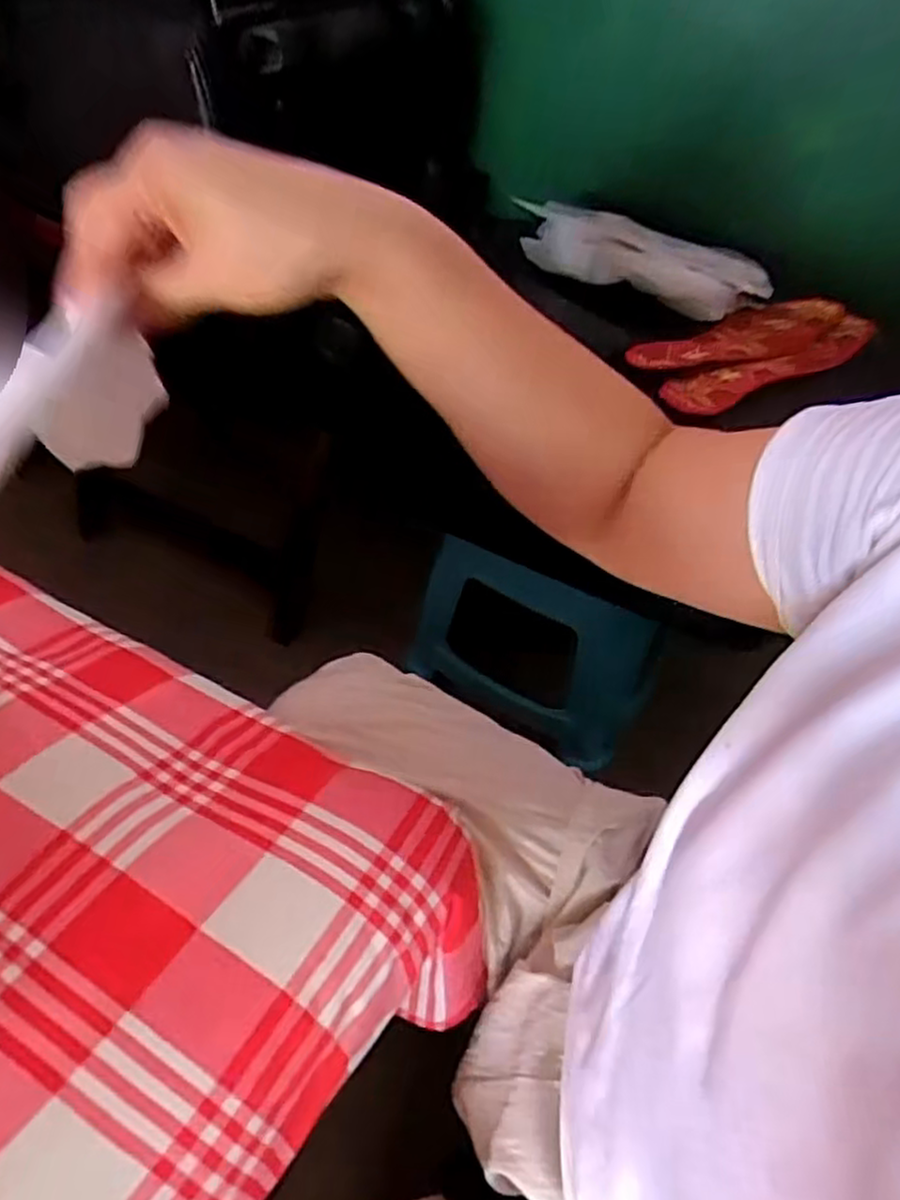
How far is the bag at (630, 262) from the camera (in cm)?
72.2
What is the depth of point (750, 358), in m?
0.659
